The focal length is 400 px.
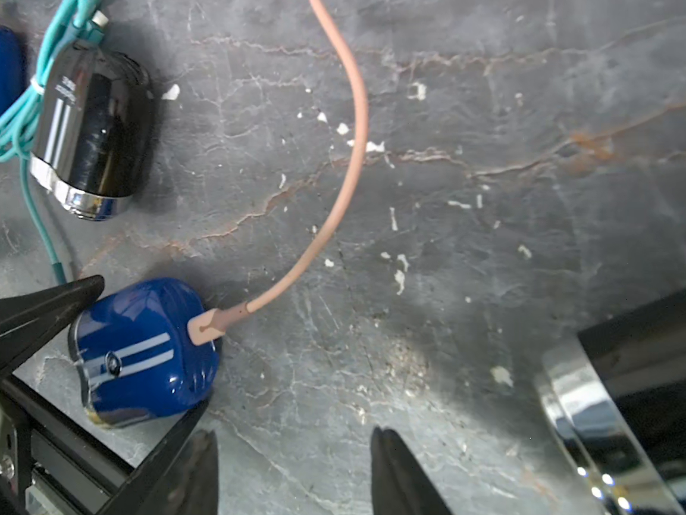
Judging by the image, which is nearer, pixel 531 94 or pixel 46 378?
pixel 531 94

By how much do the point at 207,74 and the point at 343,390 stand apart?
132 mm

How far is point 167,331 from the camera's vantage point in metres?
0.16

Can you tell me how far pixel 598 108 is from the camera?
0.358 ft

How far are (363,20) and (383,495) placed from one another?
0.13 meters

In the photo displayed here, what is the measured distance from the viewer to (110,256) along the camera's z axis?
8.09 inches

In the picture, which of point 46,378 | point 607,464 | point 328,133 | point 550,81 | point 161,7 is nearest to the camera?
point 607,464

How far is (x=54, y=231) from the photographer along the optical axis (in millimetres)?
226

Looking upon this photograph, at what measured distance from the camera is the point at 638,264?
11.2 cm

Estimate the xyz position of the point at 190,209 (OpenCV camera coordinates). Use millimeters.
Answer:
(-71, -21, 175)

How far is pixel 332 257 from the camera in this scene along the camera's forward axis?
5.84 inches

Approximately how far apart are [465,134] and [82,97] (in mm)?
151

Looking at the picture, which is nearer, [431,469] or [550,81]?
[550,81]

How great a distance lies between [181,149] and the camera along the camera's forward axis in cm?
17.2

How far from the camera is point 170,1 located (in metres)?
0.16

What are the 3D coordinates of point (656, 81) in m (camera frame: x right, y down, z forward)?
(0.074, -0.040, 0.104)

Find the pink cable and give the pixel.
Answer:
(361, 126)

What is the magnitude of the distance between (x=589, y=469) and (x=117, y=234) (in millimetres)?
208
